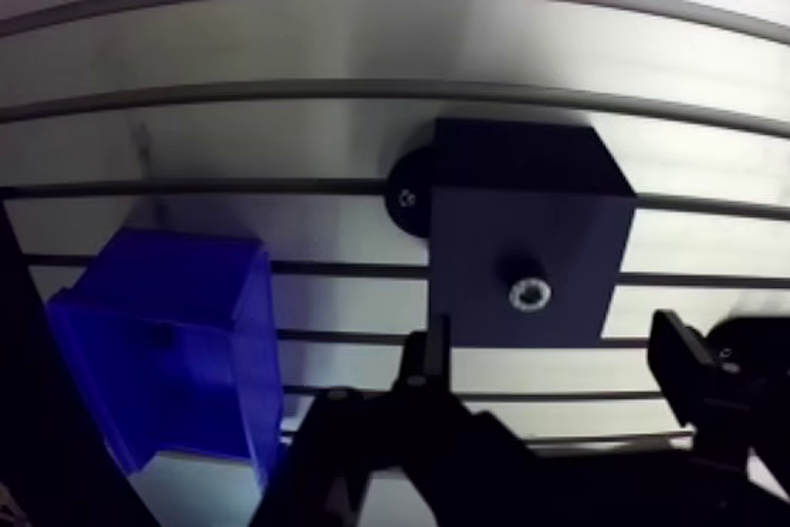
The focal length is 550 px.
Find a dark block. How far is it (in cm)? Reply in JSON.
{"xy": [526, 235], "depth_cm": 19.6}
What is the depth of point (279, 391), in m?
0.33
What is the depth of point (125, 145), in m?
0.24
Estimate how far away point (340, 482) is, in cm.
10.2
